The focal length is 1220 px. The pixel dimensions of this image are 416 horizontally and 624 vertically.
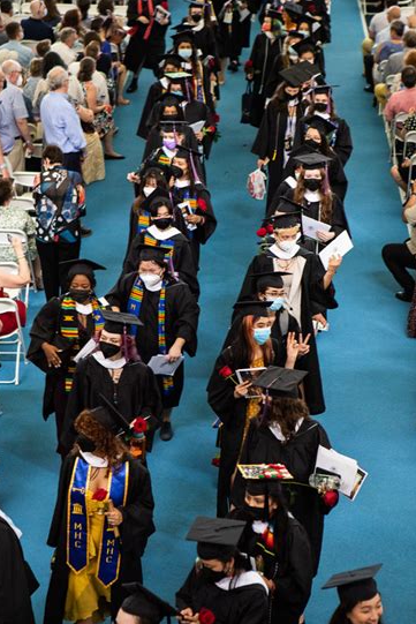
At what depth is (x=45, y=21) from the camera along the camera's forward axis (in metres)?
15.3

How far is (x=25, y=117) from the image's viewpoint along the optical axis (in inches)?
441

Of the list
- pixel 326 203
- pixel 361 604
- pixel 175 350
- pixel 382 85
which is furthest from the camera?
pixel 382 85

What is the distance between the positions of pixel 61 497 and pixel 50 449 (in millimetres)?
2588

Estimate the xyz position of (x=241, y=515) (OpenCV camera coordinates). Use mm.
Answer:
(147, 890, 5340)

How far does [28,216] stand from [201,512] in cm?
307

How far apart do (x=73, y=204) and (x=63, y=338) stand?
210 centimetres

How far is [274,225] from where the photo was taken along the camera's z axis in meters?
7.93

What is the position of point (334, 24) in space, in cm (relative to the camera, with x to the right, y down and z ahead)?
(205, -464, 1974)

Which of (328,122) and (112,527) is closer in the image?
(112,527)

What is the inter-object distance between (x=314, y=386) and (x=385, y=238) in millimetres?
4389

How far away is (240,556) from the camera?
5.00 meters

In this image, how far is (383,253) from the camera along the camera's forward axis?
10293mm

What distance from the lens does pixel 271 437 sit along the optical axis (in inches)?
233

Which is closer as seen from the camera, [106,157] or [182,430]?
[182,430]

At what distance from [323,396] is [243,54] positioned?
11.3 m

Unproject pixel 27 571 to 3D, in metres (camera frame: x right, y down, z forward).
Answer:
(-0.80, 1.15, 5.37)

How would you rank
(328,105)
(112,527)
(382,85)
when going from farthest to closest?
(382,85) → (328,105) → (112,527)

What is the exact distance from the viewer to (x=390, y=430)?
8428mm

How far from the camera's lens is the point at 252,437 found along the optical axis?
6.01 meters

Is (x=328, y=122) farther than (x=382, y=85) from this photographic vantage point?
No

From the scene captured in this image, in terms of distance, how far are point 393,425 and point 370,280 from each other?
8.38 feet

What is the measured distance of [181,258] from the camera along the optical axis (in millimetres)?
8359
